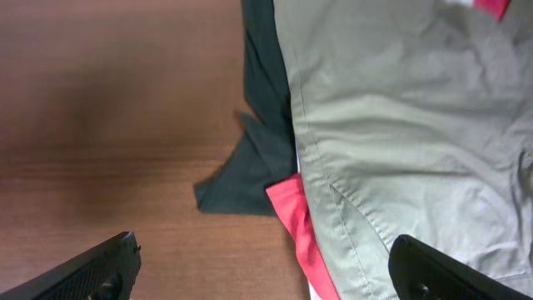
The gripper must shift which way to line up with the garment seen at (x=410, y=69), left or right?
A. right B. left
A. right
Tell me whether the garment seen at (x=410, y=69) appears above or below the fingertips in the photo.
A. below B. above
B. above
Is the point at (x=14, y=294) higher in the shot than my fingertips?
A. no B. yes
A. no
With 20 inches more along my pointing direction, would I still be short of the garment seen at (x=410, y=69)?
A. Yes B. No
B. No
